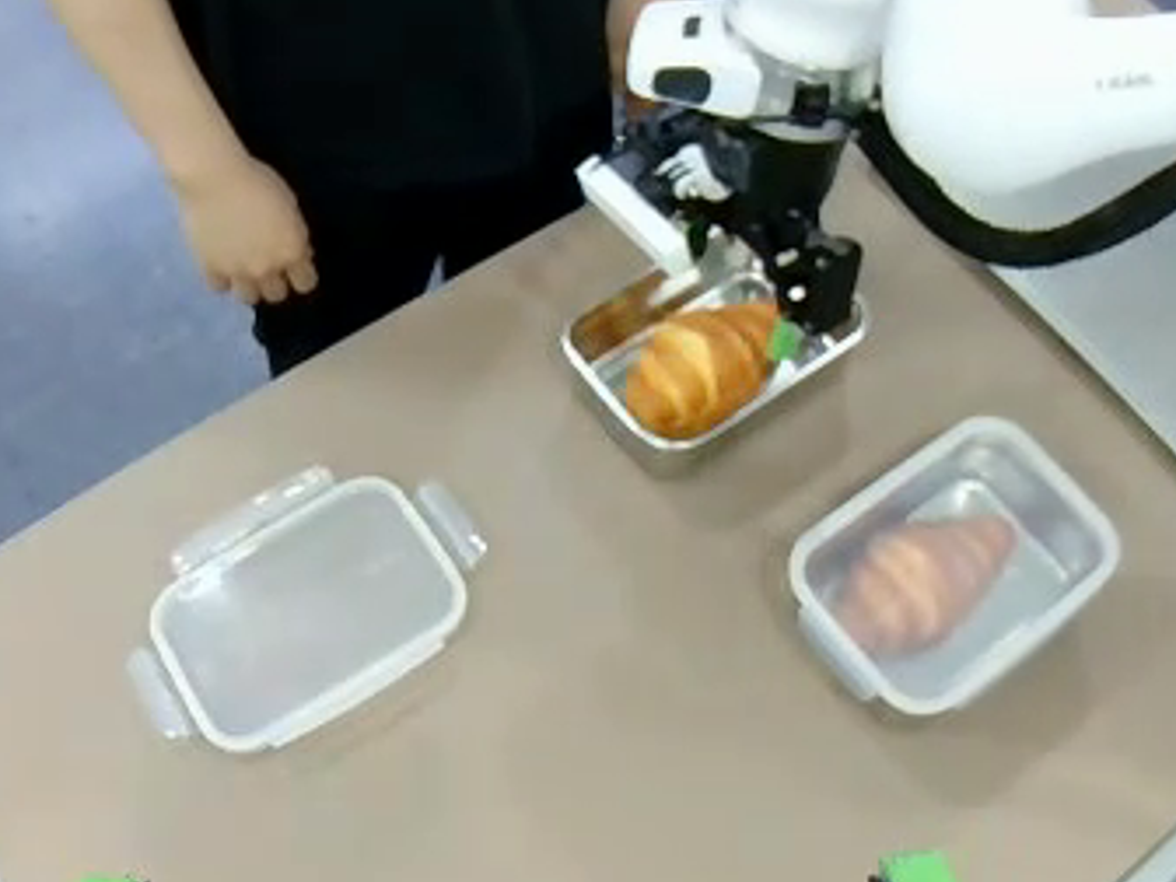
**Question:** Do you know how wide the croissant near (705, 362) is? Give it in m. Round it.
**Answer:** 0.10 m

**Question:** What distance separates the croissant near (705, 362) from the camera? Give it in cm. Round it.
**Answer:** 80 cm

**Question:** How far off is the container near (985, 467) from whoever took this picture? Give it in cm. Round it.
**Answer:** 78 cm

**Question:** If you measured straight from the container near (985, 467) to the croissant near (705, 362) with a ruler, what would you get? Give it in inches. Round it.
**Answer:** 8 in

